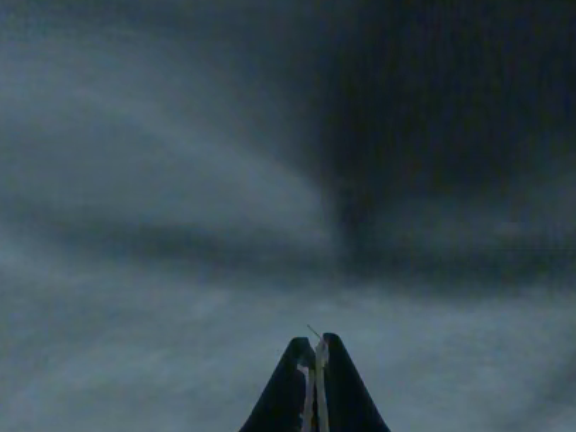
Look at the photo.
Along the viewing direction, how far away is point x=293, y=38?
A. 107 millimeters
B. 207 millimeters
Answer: A
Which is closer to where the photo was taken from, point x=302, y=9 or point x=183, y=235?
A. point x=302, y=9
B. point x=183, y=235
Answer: A
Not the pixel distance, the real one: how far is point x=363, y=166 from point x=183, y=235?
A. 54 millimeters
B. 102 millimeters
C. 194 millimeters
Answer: A
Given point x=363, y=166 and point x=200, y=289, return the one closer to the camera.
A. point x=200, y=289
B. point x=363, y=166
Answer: B
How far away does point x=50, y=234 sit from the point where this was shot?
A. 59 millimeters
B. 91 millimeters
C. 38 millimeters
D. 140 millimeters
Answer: D
